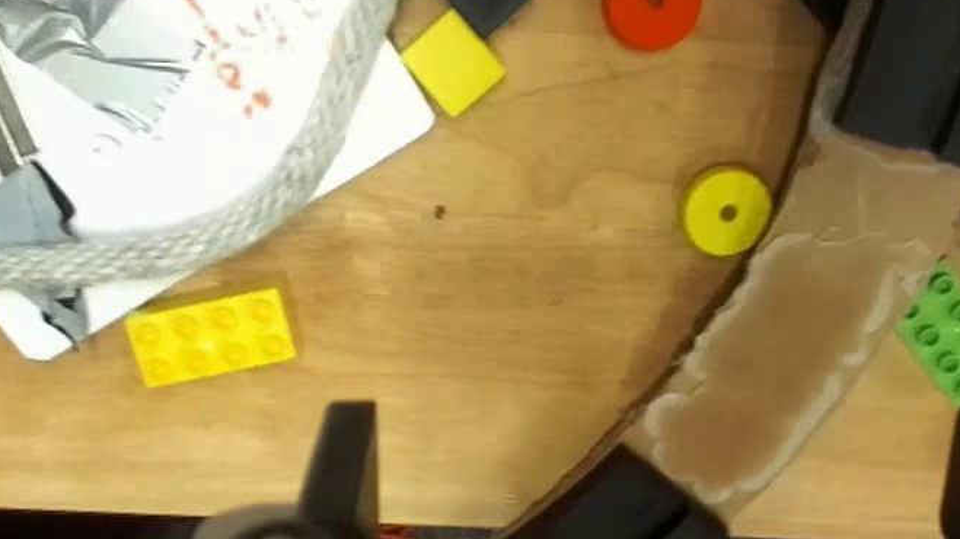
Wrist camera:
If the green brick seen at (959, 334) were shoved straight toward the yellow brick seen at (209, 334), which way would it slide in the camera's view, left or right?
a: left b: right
a
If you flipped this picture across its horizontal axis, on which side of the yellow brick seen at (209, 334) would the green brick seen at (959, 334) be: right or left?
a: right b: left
a
